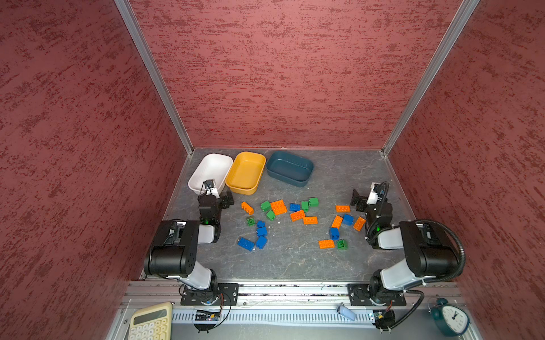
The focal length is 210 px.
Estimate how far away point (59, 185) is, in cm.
52.9
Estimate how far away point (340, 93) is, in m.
0.98
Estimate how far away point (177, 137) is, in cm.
115.6
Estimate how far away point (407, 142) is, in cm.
108.0
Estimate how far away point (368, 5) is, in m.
0.71
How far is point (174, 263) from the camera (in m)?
0.45
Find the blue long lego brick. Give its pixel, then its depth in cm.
(244, 243), 86.8 cm
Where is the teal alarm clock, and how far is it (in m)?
(451, 320), 0.680 m
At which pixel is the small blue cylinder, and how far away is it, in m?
(345, 311), 0.696 m
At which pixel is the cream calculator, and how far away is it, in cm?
(148, 322), 69.3 cm
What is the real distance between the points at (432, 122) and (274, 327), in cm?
103.7
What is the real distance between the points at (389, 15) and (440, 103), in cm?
40.9
